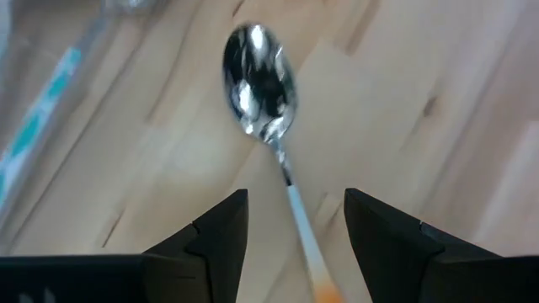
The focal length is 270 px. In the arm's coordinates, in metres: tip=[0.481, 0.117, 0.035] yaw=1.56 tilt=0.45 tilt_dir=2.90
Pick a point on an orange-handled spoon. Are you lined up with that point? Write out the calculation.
Orange-handled spoon: at (268, 101)
Going straight down, the gripper lands at: (285, 197)
Error right in the image ≈ -0.010 m
Error up in the image ≈ 0.045 m
Image right, in the arm's axes = (cos(yaw), sin(yaw)) = (cos(1.56), sin(1.56)) = (0.011, 1.000)
Image up, in the arm's axes = (-sin(yaw), cos(yaw)) = (-1.000, 0.011)
Move = error right * image right + error up * image up = -0.010 * (0.011, 1.000) + 0.045 * (-1.000, 0.011) = (-0.045, -0.010) m
Goal = tip + move = (0.481, 0.117) + (-0.045, -0.010) = (0.436, 0.107) m
Length of the move = sqrt((-0.045)^2 + (-0.010)^2) = 0.046 m
Lined up (within 0.02 m)? 0.046 >= 0.02, so no
